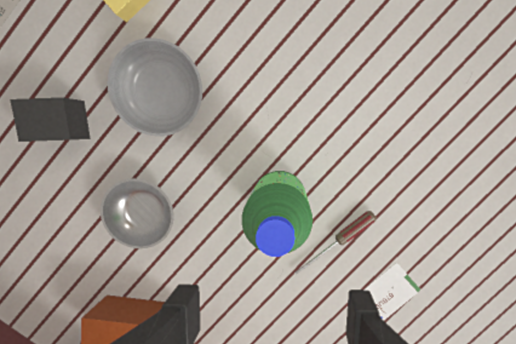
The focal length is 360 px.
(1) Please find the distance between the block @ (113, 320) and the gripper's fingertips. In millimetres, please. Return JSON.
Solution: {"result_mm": 342}
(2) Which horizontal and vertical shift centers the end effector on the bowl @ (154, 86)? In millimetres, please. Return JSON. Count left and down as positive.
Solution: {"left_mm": 157, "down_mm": -130}
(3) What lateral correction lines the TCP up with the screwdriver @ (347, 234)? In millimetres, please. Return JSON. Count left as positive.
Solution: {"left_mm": -73}
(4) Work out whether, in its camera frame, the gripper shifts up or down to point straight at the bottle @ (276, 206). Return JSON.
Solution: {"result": "up"}
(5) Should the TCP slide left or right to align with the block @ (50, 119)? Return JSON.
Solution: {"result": "left"}
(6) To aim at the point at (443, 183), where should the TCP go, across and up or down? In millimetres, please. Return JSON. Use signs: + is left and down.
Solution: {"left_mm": -199, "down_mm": -13}
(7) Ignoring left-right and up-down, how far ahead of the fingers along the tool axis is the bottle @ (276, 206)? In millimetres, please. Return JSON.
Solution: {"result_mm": 145}
